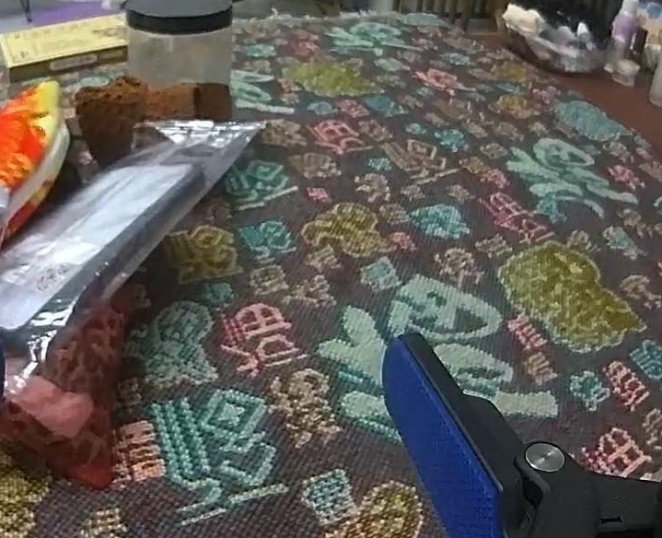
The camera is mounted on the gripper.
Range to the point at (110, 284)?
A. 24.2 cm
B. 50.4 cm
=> A
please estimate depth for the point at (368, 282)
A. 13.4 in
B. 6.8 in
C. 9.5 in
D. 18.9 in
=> A
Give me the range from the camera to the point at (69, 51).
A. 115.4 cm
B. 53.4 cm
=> B
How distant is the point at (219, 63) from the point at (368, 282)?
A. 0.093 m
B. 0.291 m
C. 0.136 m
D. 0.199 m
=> D
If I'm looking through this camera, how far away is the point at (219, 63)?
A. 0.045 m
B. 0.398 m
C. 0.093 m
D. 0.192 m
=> B
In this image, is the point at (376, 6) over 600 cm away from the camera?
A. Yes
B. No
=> B
